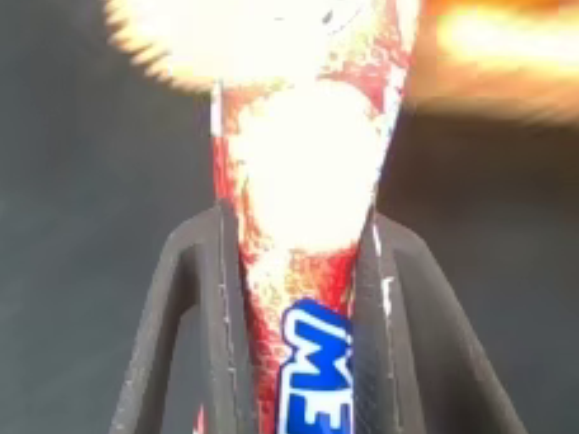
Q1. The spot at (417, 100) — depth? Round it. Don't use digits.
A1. twenty-one centimetres

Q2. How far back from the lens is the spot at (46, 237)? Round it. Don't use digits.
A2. twenty centimetres

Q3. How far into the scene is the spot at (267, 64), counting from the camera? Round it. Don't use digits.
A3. eleven centimetres

